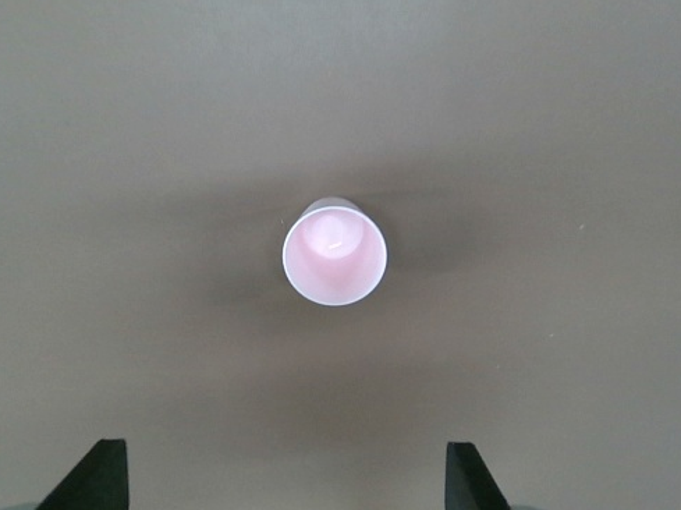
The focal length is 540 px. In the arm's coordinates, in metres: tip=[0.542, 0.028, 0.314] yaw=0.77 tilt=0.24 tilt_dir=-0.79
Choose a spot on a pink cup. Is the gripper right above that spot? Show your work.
Pink cup: at (333, 250)
Spot straight below the gripper: (309, 206)
Error right in the image ≈ 0.020 m
Error up in the image ≈ -0.042 m
Image right, in the arm's axes = (cos(yaw), sin(yaw)) = (cos(0.77), sin(0.77)) = (0.718, 0.696)
Image up, in the arm's axes = (-sin(yaw), cos(yaw)) = (-0.696, 0.718)
Move = error right × image right + error up × image up = 0.020 × (0.718, 0.696) + (-0.042) × (-0.696, 0.718) = (0.044, -0.016) m
New position = tip + move = (0.542, 0.028) + (0.044, -0.016) = (0.586, 0.012) m
Distance to move = √(0.044² + (-0.016)²) = 0.047 m
Lined up (within 0.02 m)? 0.047 ≥ 0.02, so no
